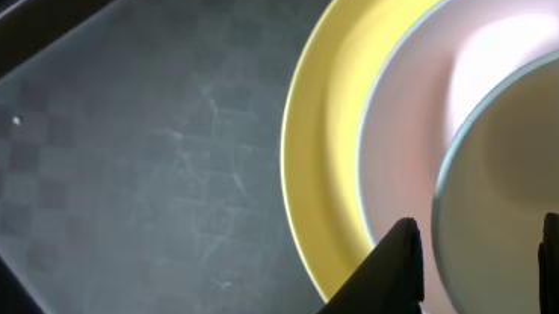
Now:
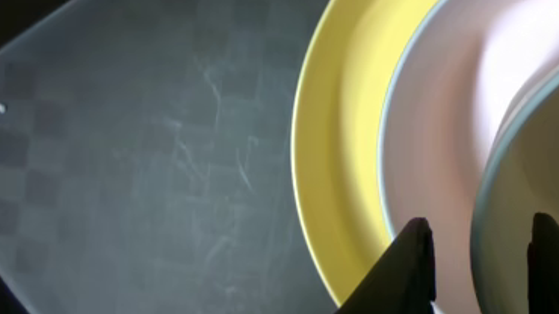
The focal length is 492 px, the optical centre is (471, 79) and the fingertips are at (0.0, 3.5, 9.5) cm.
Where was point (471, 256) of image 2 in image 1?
[434, 249]
